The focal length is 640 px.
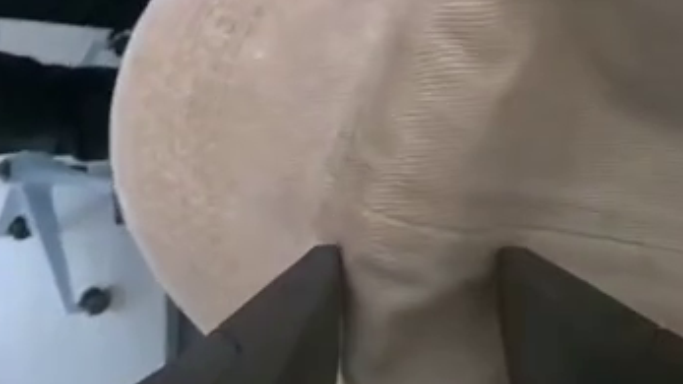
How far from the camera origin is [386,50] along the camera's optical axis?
0.351 feet

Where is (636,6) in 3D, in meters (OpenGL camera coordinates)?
(0.047, 0.029, -0.098)

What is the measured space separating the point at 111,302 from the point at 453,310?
1.644 meters

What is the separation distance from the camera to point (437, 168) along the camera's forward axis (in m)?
0.104

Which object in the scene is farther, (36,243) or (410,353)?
(36,243)

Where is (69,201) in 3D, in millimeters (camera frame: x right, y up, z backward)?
(-707, -24, -1690)

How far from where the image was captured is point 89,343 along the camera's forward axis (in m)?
1.675

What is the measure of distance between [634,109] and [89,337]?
5.763ft

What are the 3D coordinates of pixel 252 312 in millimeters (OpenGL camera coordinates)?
(-11, -15, -79)

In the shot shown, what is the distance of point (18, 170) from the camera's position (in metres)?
1.617

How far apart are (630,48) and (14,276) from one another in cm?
205.2

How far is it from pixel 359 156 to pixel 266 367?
0.052m

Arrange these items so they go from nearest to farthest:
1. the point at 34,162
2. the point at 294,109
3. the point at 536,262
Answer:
the point at 536,262 < the point at 294,109 < the point at 34,162

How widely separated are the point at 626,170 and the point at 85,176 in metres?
1.628

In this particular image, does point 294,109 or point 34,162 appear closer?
point 294,109

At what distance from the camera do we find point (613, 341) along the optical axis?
72 mm

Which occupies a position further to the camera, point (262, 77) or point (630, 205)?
point (262, 77)

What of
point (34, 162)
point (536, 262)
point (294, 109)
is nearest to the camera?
point (536, 262)

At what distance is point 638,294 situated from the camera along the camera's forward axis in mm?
107

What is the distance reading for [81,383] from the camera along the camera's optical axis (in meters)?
1.698

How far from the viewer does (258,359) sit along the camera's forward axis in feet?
0.220

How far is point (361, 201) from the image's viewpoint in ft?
0.360

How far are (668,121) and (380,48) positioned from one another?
0.167 feet
